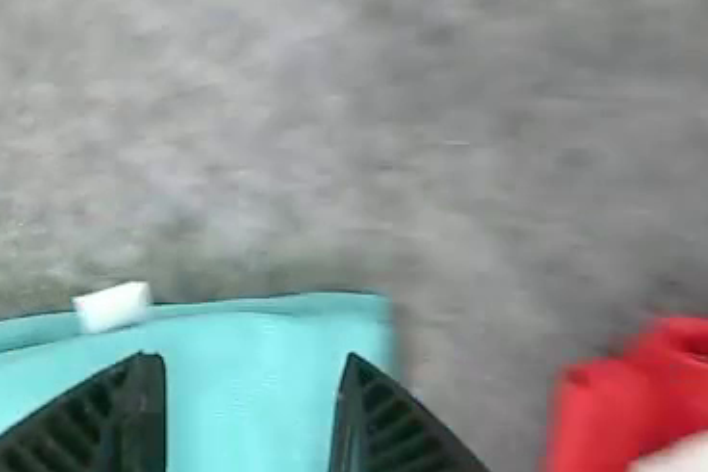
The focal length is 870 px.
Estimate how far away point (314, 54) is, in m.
0.20
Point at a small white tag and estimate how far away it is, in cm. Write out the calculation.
Pixel: (110, 305)
Edges: (80, 317), (150, 297)
Size in the image = √((150 - 80)² + (317 - 297)²) = 73 px
Physical size ≈ 1.8 cm
Distance from the camera = focal length · physical size / size in the image = 870 · 1.8 / 73 = 21.5 cm
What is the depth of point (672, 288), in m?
0.21
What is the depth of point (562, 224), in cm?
20.9
